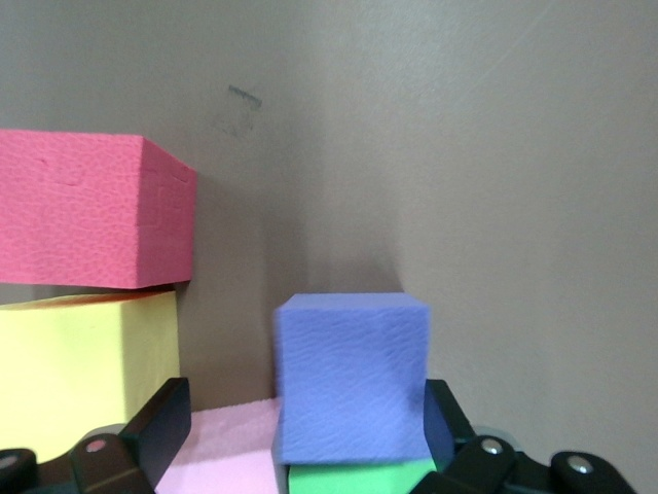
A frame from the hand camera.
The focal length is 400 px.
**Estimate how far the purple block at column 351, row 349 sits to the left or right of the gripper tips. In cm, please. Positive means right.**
1.7

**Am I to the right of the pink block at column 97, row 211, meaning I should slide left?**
yes

